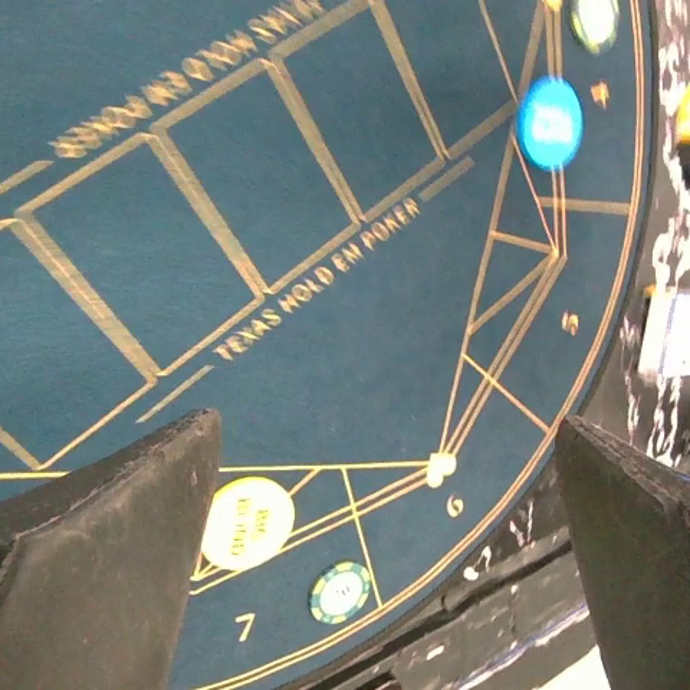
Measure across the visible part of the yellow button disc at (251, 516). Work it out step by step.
Physical size ≈ 5.2 cm
Opposite edges: (238, 570), (262, 475)
Size in the image = √((262 - 238)² + (570 - 475)²) = 98 px
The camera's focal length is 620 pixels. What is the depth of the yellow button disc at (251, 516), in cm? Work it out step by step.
Depth = focal length × physical size / size in the image = 620 × 5.2 / 98 = 32.9 cm
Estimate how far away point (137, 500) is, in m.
0.102
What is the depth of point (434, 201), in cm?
34.6
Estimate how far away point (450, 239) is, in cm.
35.8
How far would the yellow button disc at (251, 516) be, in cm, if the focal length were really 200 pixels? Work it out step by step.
Depth = focal length × physical size / size in the image = 200 × 5.2 / 98 = 10.6 cm
